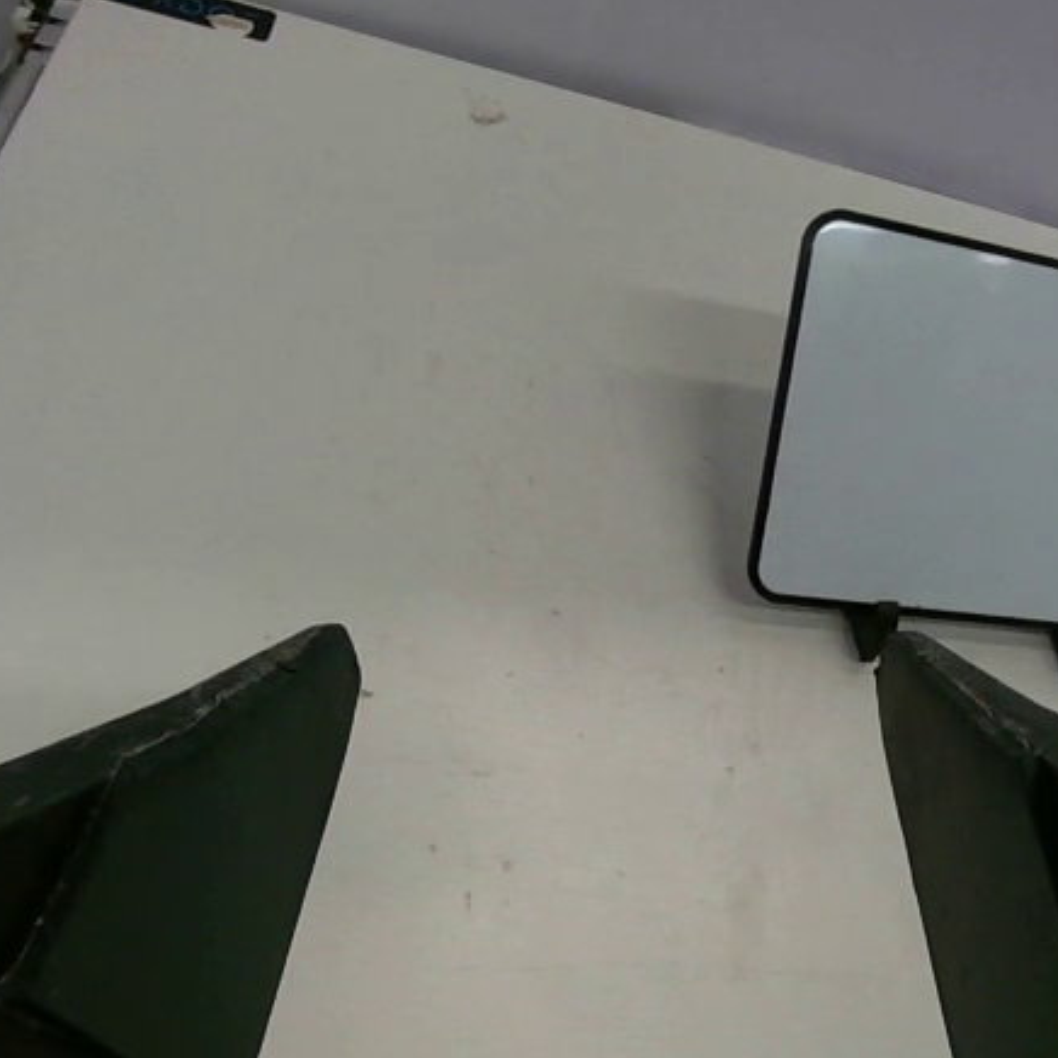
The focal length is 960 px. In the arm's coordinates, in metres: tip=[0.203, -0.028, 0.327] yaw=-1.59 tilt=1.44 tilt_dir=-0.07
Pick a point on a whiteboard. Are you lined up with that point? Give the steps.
Whiteboard: at (996, 447)
Going straight down, the gripper lands at: (402, 946)
Gap right in the image ≈ 0.286 m
Gap up in the image ≈ 0.265 m
Image right, in the arm's axes = (cos(yaw), sin(yaw)) = (cos(-1.59), sin(-1.59)) = (-0.019, -1.000)
Image up, in the arm's axes = (-sin(yaw), cos(yaw)) = (1.000, -0.019)
Move = gap right * image right + gap up * image up = 0.286 * (-0.019, -1.000) + 0.265 * (1.000, -0.019) = (0.260, -0.291) m
New position = tip + move = (0.203, -0.028) + (0.260, -0.291) = (0.463, -0.319) m
Length of the move = sqrt(0.260^2 + (-0.291)^2) = 0.390 m
Lined up (within 0.02 m)? 0.390 >= 0.02, so no
